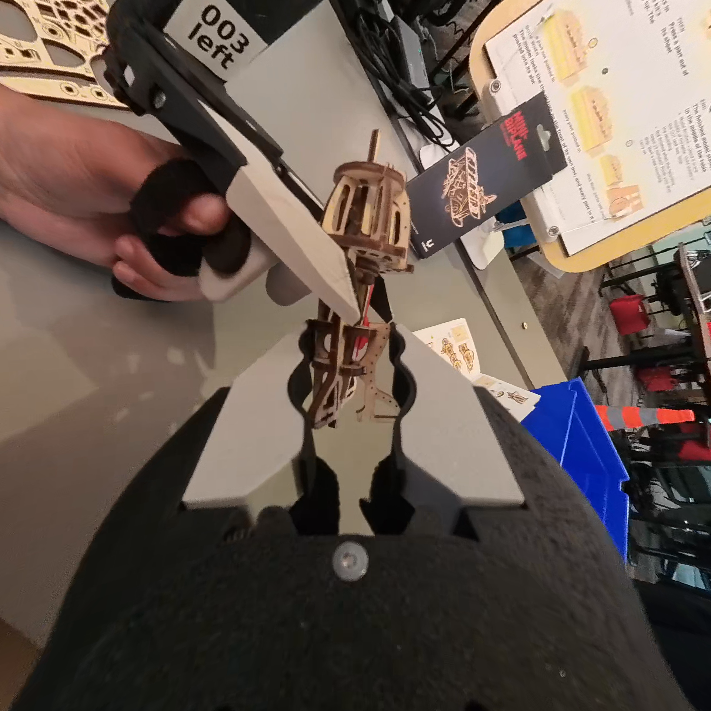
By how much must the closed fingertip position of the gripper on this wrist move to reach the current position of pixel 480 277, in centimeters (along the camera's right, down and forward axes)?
(22.3, -12.2, 37.6)

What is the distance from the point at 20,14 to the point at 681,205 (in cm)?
66.2

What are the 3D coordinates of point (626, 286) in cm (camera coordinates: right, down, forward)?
(358.5, -90.8, 394.3)

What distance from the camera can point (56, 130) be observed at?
126 mm

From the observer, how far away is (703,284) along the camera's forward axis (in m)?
3.33

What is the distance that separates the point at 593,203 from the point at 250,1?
444 mm

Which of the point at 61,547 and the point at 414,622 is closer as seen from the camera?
the point at 414,622

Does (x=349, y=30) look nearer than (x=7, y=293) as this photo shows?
No

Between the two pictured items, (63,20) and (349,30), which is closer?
(63,20)

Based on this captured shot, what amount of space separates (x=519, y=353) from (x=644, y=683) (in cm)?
59.2

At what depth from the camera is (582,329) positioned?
2.86 meters

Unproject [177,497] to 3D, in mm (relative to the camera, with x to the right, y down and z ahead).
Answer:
(-38, 30, 63)

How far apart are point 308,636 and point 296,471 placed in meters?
0.03

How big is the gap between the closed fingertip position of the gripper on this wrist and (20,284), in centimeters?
20.0

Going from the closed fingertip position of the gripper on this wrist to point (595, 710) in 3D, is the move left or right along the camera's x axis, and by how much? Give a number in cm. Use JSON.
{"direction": "right", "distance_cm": 3.0}

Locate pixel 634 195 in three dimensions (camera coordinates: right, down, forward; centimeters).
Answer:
(35.8, -20.5, 38.2)

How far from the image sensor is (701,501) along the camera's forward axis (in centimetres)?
199.7

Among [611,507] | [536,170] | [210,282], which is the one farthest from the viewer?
[611,507]

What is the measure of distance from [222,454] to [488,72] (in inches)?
20.61

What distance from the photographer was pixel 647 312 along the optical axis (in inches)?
144.28

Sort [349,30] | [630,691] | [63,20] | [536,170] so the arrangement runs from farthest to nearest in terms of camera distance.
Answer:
1. [349,30]
2. [536,170]
3. [63,20]
4. [630,691]

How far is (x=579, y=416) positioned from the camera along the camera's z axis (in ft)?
1.52

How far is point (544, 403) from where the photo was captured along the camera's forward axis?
17.14 inches

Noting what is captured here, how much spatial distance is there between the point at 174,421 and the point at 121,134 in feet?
0.54

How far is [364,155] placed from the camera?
39.8 centimetres

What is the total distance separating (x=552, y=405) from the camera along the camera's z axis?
0.42 metres

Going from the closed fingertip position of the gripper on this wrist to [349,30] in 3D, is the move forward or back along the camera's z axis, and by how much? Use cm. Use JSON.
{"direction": "forward", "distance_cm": 26.6}
